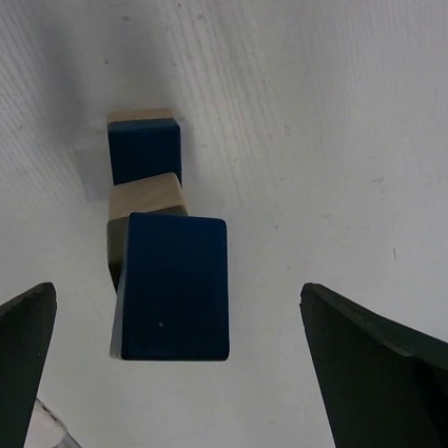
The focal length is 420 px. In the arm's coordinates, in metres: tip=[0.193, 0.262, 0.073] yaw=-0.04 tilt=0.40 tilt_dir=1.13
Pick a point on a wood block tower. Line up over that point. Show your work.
Wood block tower: at (169, 278)
Going straight down, the gripper lands at: (157, 186)
Offset right in the picture: about -0.007 m (measured parallel to the ground, though from here the point appears right of the landing spot)
Offset up in the picture: about 0.023 m (measured parallel to the ground, though from here the point appears below the landing spot)
Picture right, in the arm's axes = (cos(yaw), sin(yaw)) = (cos(-0.04), sin(-0.04)) = (0.999, -0.040)
Picture up, in the arm's axes = (-sin(yaw), cos(yaw)) = (0.040, 0.999)
Move = offset right * picture right + offset up * picture up = -0.007 * (0.999, -0.040) + 0.023 * (0.040, 0.999) = (-0.006, 0.023) m
New position = tip + move = (0.193, 0.262) + (-0.006, 0.023) = (0.187, 0.285) m
Distance to move = sqrt((-0.006)^2 + 0.023^2) = 0.024 m
Lined up before moving (within 0.02 m)? 0.024 >= 0.02, so no
